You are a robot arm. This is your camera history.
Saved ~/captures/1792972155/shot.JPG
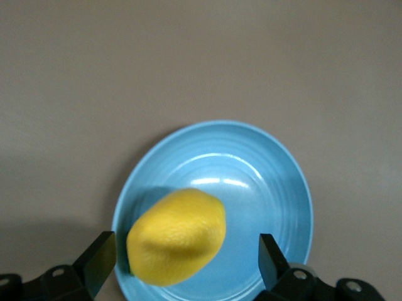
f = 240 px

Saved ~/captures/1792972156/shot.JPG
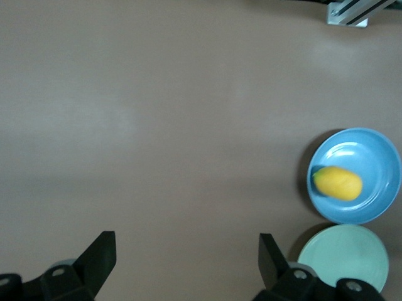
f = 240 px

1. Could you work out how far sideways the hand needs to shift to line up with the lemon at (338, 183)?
right by 26.1 centimetres
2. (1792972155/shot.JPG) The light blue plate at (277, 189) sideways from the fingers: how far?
right by 8.9 centimetres
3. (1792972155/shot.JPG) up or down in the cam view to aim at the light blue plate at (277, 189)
up
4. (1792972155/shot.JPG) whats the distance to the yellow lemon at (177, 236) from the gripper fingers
1.0 centimetres
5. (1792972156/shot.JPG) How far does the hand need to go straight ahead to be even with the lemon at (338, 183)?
28.3 centimetres
